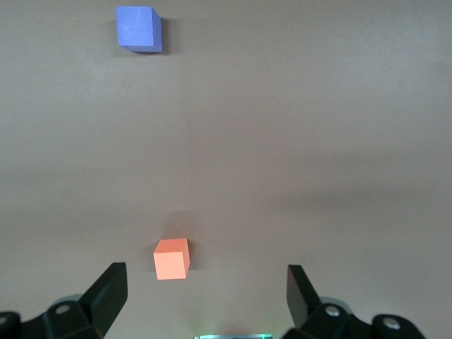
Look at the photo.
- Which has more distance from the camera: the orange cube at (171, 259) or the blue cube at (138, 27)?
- the orange cube
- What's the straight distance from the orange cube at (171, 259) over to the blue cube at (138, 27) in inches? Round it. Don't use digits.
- seventeen inches
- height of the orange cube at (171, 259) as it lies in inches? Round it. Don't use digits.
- two inches
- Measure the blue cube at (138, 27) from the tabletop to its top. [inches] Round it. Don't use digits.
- two inches
